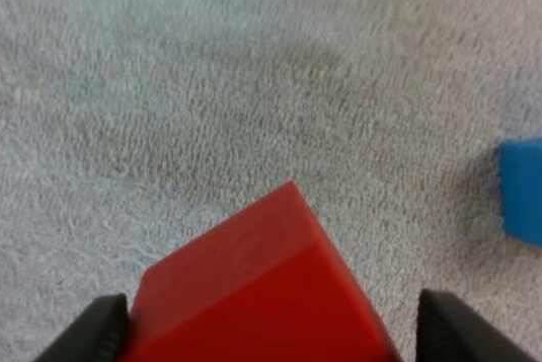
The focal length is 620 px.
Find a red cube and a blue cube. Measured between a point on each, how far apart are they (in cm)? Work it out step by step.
Red cube: at (257, 303), depth ≈ 9.8 cm
Blue cube: at (526, 159), depth ≈ 23.4 cm
Gap across the image ≈ 10.8 cm
Depth gap = 23.4 - 9.8 = 13.6 cm
Total distance = sqrt(gap across the image^2 + depth gap^2) = sqrt(10.8^2 + 13.6^2) = 17.4 cm
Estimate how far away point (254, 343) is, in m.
0.098
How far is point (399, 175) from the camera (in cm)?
25.1
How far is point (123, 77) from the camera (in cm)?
23.5
